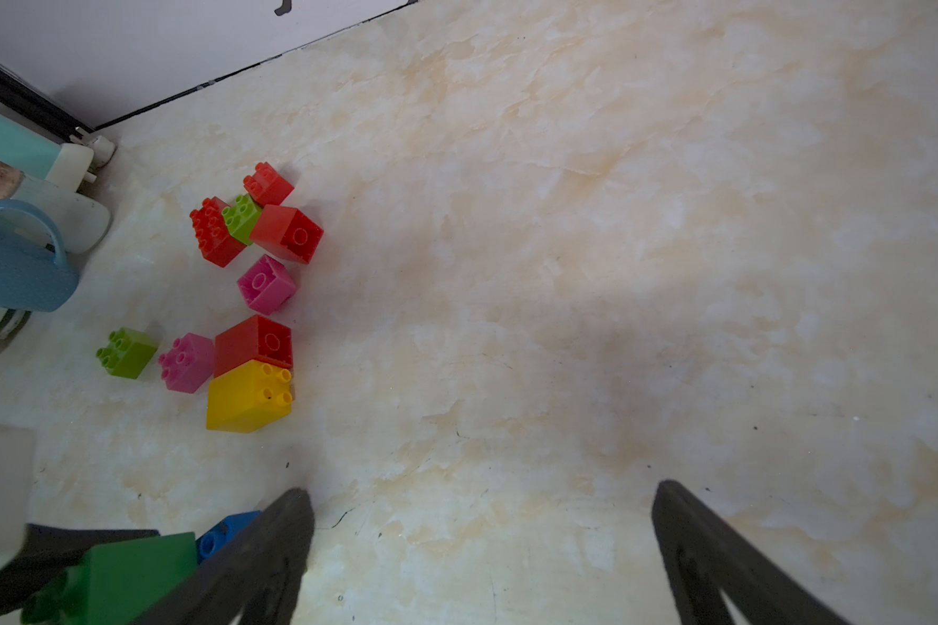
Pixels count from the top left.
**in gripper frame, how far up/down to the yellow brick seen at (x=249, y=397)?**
6.7 cm down

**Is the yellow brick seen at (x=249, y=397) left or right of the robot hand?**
left

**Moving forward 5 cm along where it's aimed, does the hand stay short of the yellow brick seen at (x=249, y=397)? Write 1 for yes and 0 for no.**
1

